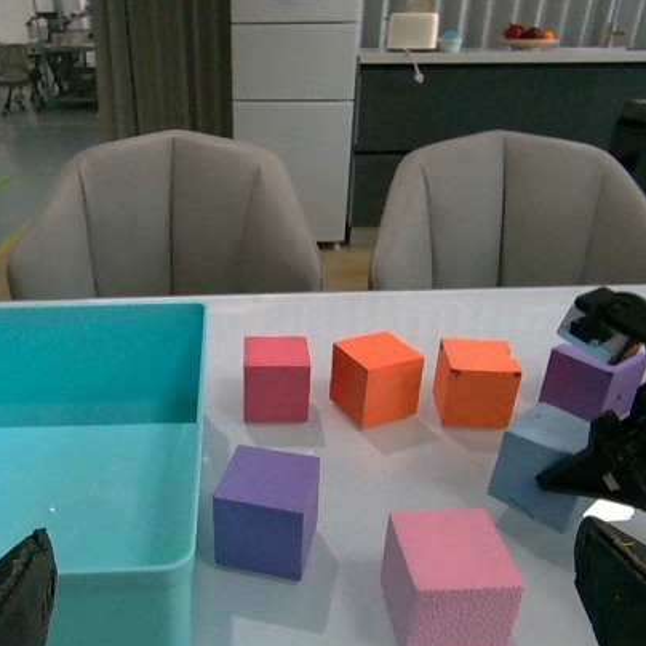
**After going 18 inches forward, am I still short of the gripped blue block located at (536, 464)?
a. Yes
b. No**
b

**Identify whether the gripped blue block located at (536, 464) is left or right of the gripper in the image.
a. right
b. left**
a

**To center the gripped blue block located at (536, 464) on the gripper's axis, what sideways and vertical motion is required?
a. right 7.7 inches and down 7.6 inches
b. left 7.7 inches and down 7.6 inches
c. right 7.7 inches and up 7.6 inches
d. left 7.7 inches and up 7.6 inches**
a

